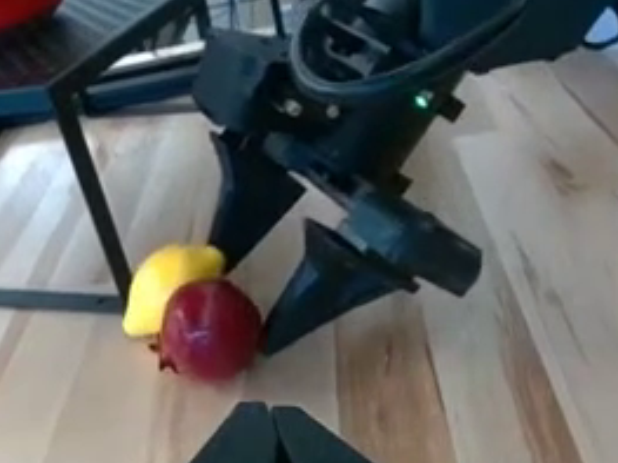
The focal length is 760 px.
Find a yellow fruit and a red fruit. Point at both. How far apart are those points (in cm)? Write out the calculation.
Yellow fruit: pixel (184, 264), depth ≈ 40.1 cm
Red fruit: pixel (210, 325), depth ≈ 35.7 cm
Difference in the image plane ≈ 3.4 cm
Depth difference = 40.1 − 35.7 = 4.4 cm
Distance = √(difference in the image plane² + depth difference²) = √(3.4² + 4.4²) = 5.6 cm
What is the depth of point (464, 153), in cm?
51.7
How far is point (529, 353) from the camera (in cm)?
33.6
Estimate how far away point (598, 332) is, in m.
0.34
